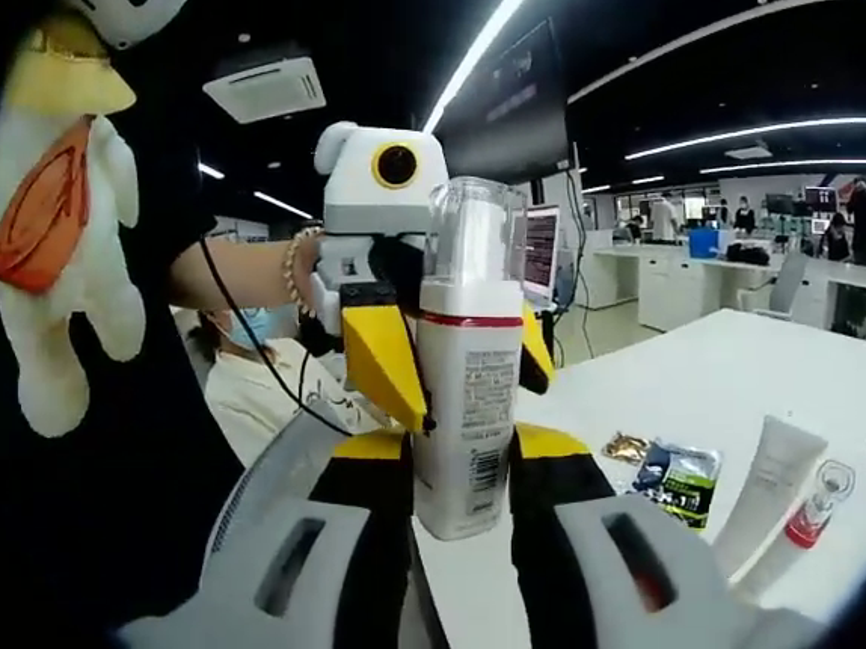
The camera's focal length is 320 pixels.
(1) Not the length, the width: how wide is the white squeeze tube located at (x=472, y=298) (meters)? Return JSON.
Solution: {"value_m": 0.030}
(2) Estimate the camera's range to the white squeeze tube located at (x=472, y=298). In meters, please. Return JSON.
Solution: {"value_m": 0.087}
